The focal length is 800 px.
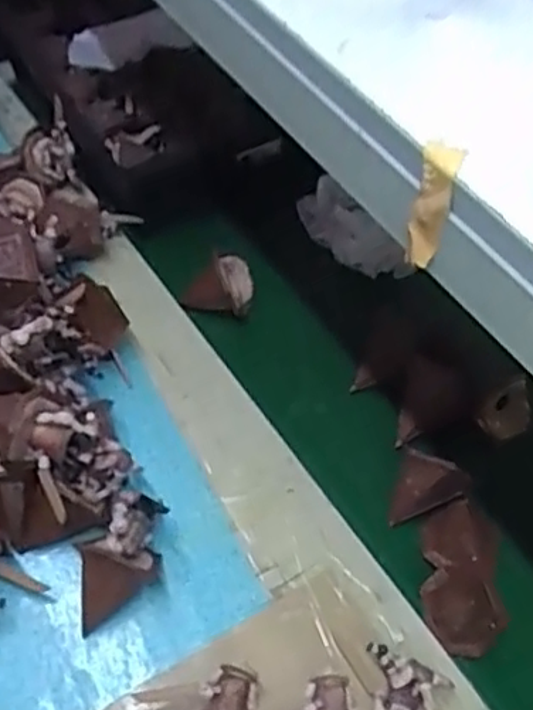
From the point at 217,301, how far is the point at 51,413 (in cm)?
22.9

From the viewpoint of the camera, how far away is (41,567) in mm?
625

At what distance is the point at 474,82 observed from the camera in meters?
0.45

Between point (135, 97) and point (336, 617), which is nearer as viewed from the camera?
point (336, 617)

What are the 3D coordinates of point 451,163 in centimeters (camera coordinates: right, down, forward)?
(8.1, -8.3, 35.5)

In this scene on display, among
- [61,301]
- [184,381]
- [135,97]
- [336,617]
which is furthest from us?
[135,97]

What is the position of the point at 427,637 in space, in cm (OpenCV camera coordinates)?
(12.1, 21.2, 58.7)

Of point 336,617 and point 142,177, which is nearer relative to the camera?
point 336,617

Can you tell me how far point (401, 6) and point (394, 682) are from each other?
0.43 metres

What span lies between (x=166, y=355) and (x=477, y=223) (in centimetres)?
46.4

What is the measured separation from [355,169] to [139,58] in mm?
601

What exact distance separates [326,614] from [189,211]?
1.472ft

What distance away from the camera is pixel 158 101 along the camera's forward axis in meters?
0.98

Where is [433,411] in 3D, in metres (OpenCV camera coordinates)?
(0.145, 0.050, 0.692)

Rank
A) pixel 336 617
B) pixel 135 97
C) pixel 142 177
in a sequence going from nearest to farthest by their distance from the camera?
pixel 336 617, pixel 142 177, pixel 135 97

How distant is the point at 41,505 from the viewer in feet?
2.11

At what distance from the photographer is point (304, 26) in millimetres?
426

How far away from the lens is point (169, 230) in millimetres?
857

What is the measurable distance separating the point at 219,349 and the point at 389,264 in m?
0.19

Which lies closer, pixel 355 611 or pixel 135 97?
pixel 355 611

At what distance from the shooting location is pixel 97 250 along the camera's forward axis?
2.715ft

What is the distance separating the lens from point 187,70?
0.98m

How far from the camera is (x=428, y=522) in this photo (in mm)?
643
